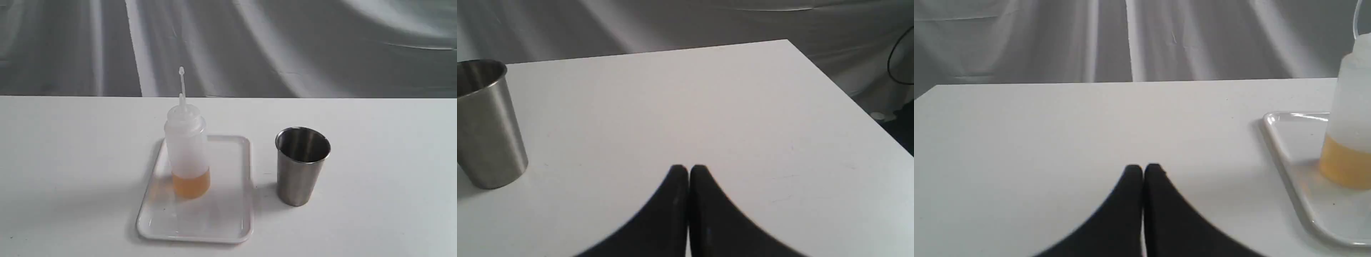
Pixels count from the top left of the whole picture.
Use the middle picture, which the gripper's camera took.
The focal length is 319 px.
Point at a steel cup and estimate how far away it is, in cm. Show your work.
Position in the image: (487, 125)
Edge pixels: (469, 60), (498, 187)
Span in pixels = sqrt((498 - 469)^2 + (187 - 60)^2) = 130 px
Actual span: about 14.2 cm
Depth = focal length * actual span / span in pixels = 319 * 14.2 / 130 = 34.8 cm
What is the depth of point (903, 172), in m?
0.38
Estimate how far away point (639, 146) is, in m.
0.41
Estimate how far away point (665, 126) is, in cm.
45.5
